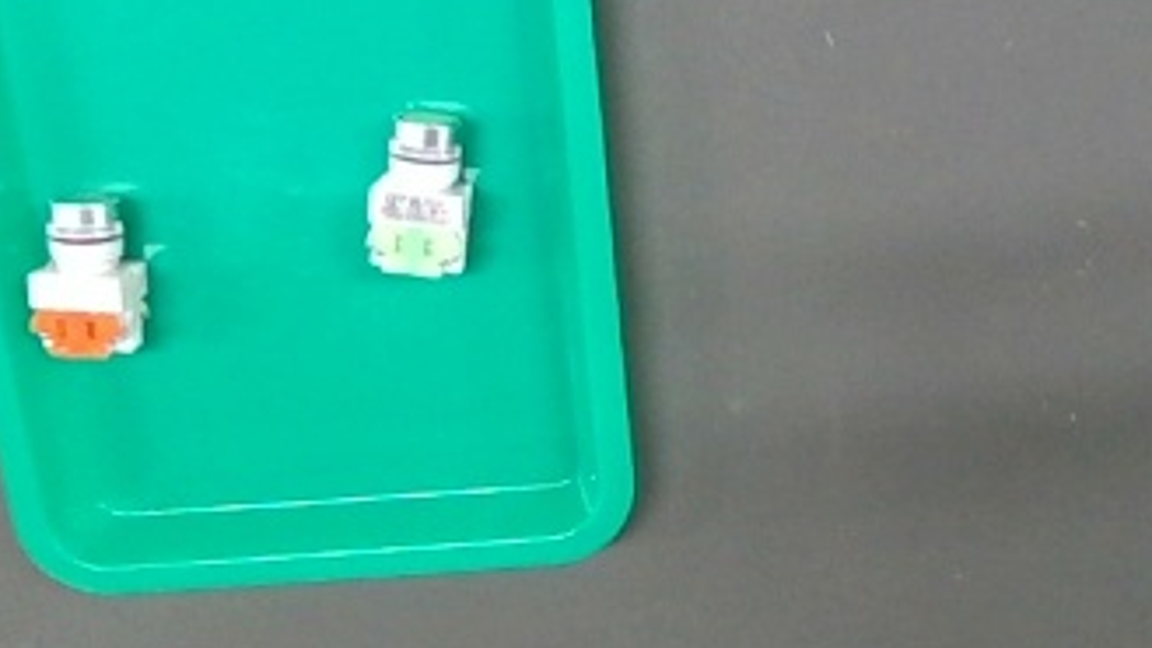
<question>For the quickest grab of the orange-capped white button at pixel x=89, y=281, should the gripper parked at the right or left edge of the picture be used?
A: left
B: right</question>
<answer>A</answer>
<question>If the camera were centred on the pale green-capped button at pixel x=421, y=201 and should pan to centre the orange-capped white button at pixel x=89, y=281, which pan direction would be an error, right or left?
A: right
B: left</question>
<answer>A</answer>
